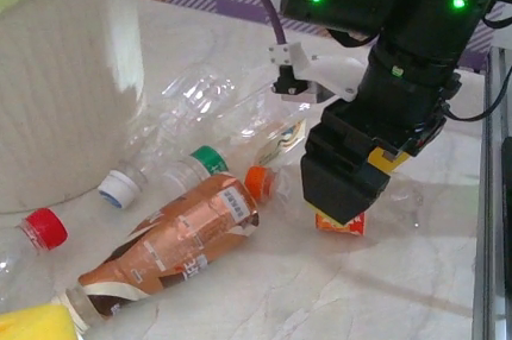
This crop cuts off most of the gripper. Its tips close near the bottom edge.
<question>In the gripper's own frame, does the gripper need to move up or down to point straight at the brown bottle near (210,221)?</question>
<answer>down</answer>
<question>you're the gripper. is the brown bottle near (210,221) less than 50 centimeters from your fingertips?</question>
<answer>yep</answer>
